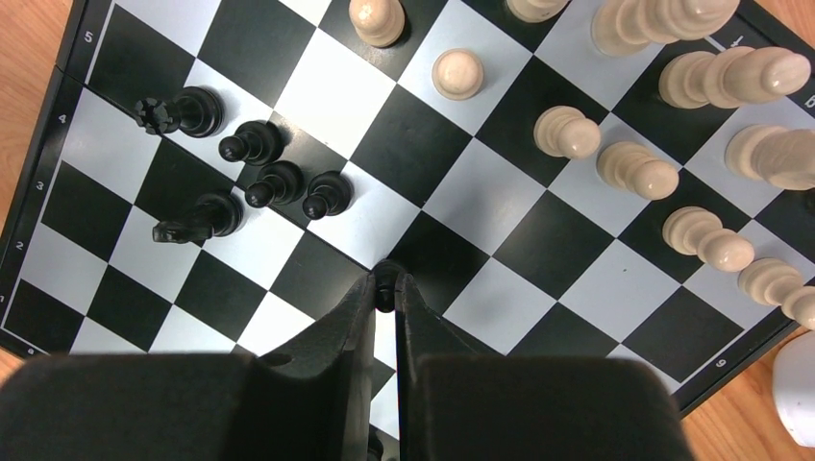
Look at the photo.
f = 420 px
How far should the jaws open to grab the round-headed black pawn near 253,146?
1.5 centimeters or so.
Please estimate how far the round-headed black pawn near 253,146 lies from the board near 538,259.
That's roughly 10.9 centimeters.
